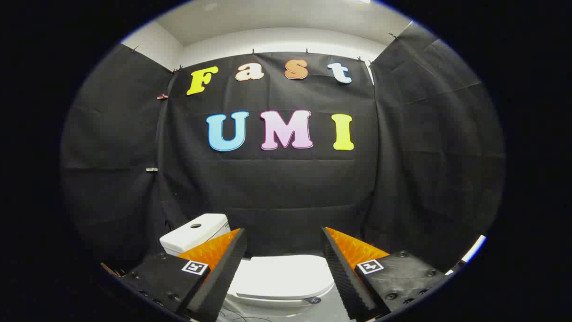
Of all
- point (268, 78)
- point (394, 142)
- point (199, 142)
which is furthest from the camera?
point (268, 78)

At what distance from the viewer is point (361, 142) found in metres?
1.027

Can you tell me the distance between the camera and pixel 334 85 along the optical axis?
1.105 metres

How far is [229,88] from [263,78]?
29.9 cm

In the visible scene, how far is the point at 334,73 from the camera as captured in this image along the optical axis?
1113 mm

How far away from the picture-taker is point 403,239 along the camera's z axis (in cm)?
64.6

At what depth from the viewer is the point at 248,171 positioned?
984 millimetres

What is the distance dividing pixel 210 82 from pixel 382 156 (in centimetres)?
157.3

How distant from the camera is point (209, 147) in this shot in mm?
994

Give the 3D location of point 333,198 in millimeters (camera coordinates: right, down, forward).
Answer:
(321, 291, 988)

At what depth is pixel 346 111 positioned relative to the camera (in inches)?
41.86

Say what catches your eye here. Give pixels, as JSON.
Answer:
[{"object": "small dark round tag", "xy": [313, 300]}]

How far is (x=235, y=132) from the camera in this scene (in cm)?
102.4

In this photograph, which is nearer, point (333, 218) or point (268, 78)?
point (333, 218)

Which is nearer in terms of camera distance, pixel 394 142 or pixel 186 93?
pixel 394 142

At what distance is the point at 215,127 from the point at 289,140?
0.553 m

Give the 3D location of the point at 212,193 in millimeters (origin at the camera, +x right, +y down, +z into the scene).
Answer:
(-505, 245, 947)

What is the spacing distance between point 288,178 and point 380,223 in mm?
782
